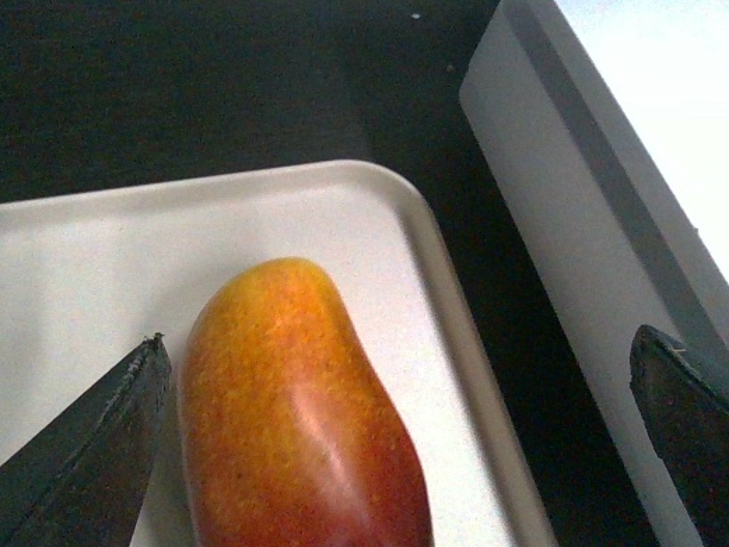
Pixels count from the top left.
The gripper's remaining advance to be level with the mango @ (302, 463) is 13 mm.
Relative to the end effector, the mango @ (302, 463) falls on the left.
